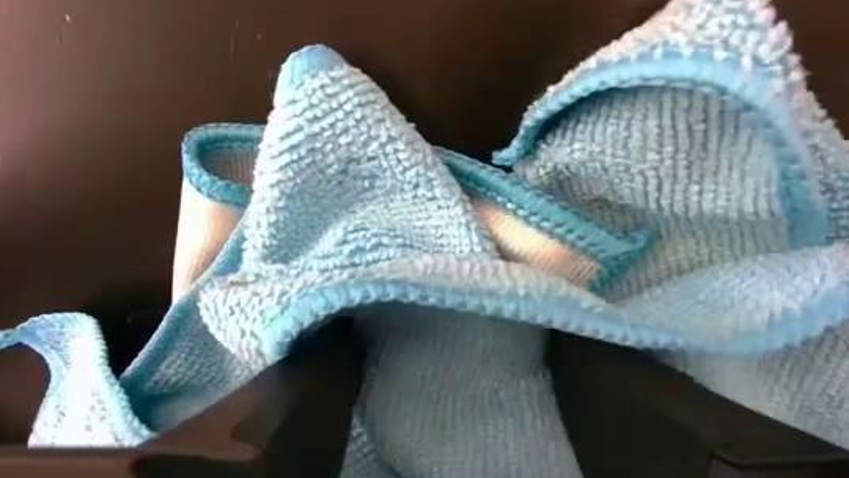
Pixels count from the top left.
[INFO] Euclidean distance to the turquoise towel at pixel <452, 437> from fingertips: 2.0 cm
